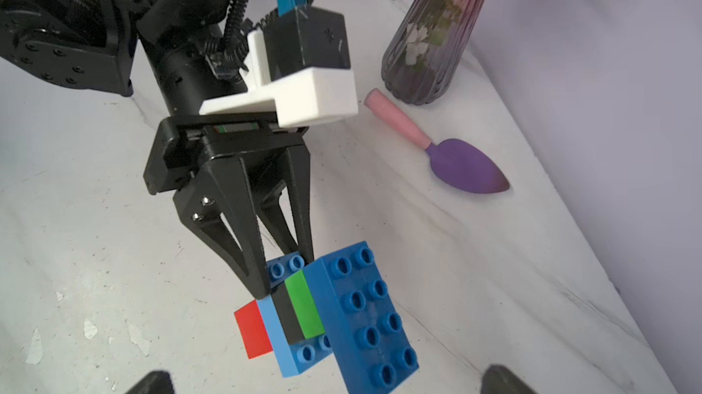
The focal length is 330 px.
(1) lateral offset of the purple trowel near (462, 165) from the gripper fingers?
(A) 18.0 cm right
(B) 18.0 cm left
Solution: A
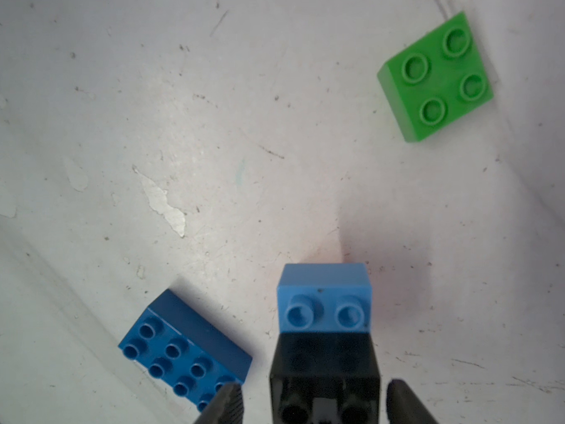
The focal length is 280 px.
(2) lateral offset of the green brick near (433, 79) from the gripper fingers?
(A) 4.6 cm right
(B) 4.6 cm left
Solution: A
